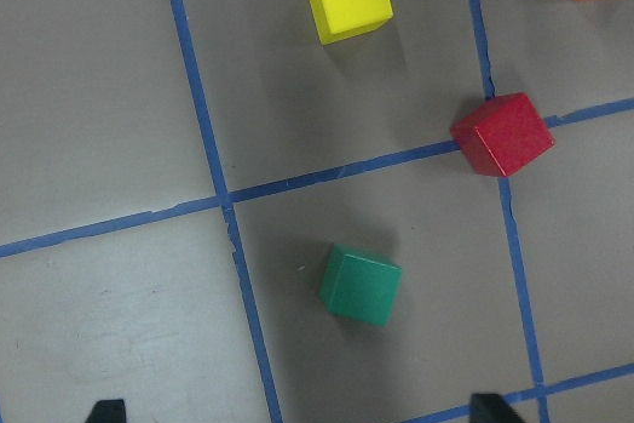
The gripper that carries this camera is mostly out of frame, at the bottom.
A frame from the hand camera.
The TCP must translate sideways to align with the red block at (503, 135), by 182 millimetres to the right.
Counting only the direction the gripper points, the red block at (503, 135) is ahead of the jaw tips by 287 millimetres.
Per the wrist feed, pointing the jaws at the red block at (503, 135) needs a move up.
